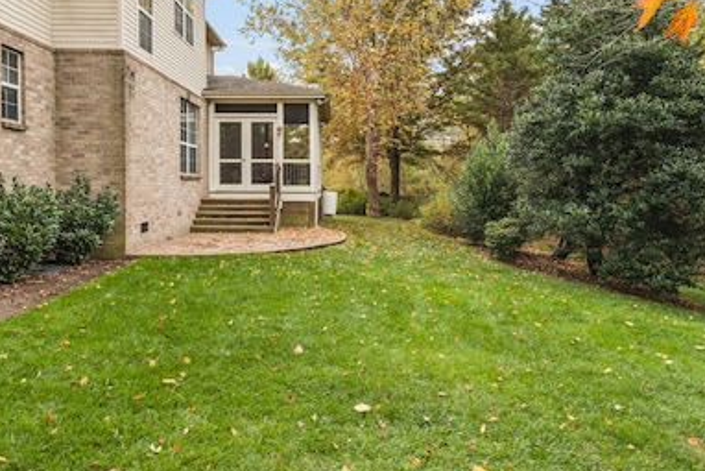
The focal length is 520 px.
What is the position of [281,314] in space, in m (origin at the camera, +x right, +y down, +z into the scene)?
(-0.80, 0.87, 5.94)

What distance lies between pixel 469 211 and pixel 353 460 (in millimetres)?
11451

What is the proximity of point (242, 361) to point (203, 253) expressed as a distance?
5300 mm

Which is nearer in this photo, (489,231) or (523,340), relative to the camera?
(523,340)

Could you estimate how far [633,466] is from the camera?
11.7 ft

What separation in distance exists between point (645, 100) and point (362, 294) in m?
6.11

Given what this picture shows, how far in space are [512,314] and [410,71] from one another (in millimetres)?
13778

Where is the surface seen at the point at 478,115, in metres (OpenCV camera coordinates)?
(5.60, -5.39, 23.15)

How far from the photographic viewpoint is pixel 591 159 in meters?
9.77

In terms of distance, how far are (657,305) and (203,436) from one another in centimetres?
810

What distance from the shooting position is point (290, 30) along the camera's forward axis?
18994 millimetres

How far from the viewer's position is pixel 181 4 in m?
12.7

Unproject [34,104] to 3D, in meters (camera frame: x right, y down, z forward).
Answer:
(-5.54, -2.29, 8.79)

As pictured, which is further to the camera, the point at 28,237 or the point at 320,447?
the point at 28,237

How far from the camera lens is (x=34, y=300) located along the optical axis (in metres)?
6.38

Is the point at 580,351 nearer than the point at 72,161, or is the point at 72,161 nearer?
the point at 580,351

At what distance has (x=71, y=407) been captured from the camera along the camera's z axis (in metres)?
3.69

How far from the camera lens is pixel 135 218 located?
32.6ft

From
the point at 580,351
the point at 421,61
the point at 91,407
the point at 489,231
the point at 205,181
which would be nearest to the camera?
the point at 91,407

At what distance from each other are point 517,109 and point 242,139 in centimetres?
755

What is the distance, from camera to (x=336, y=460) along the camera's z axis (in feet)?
11.0

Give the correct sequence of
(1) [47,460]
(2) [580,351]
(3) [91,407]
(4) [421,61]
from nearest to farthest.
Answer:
(1) [47,460] → (3) [91,407] → (2) [580,351] → (4) [421,61]

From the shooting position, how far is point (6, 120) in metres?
8.13
